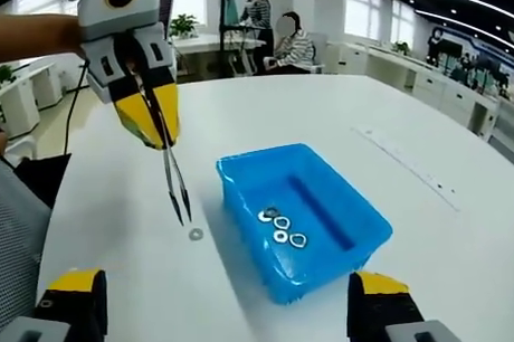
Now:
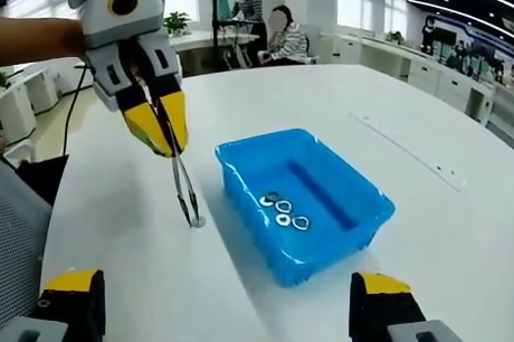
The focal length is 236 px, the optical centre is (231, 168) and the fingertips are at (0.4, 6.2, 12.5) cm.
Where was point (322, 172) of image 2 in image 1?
[322, 189]
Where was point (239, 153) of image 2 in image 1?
[240, 167]
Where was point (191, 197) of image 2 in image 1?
[183, 195]
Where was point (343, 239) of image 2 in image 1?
[340, 259]
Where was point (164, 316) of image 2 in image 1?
[159, 327]
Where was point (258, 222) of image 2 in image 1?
[255, 238]
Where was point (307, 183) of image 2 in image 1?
[307, 200]
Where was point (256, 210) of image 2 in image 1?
[254, 226]
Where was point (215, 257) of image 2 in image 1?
[210, 271]
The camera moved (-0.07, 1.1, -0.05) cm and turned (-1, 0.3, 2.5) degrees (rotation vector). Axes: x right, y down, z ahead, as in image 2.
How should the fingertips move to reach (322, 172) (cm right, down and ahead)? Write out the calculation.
In image 1: (322, 189)
Lens distortion: small
Without the rotation = (322, 189) rotated by (1, -0.3, -2.5) degrees = (321, 181)
Shift in y = 181 - 172 = 9 px, too small to triangulate
Estimated depth ~ 26.9 cm
Right of the camera ~ 11.0 cm
Down from the camera ~ 0.5 cm
Offset = (right, down, depth) - fingertips = (11.0, 0.5, 26.9) - (0.4, 6.2, 12.5) = (10.6, -5.7, 14.4) cm
Between the fingers? no
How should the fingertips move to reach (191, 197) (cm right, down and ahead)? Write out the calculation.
In image 1: (183, 195)
Lens distortion: small
Without the rotation = (183, 195) rotated by (1, -0.3, -2.5) degrees = (183, 193)
Shift in x = 183 - 191 = -8 px, too small to triangulate
Estimated depth ~ 24.5 cm
Right of the camera = (x - centre x) * depth / focal length = (191 - 231) * 24.5 / 236 = -4.2 cm
Down from the camera = (y - centre y) * depth / focal length = (197 - 168) * 24.5 / 236 = 3.0 cm
Offset = (right, down, depth) - fingertips = (-4.2, 3.0, 24.5) - (0.4, 6.2, 12.5) = (-4.6, -3.2, 12.0) cm
Between the fingers? no
